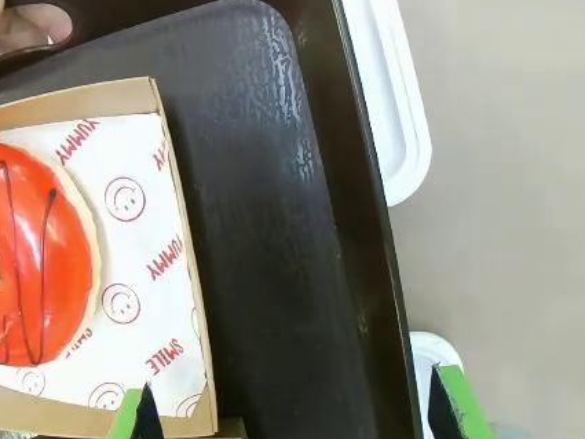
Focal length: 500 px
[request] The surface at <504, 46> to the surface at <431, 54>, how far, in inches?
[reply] 2.6 in
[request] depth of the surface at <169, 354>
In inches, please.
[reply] 7.6 in
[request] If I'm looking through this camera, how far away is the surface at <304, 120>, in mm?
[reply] 190 mm
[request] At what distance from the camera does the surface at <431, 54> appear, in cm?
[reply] 37.5 cm
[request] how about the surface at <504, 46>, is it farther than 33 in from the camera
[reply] No
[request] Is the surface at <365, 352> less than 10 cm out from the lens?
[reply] No
